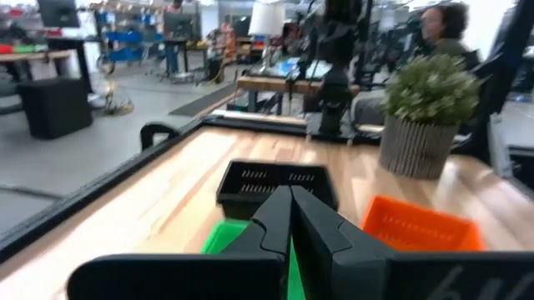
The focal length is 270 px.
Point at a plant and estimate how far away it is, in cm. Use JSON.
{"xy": [432, 88], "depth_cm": 48.5}
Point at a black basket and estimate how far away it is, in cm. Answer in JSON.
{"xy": [253, 179], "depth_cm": 43.1}
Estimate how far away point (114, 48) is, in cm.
457.2
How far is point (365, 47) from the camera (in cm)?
47.2
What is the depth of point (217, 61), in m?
4.996
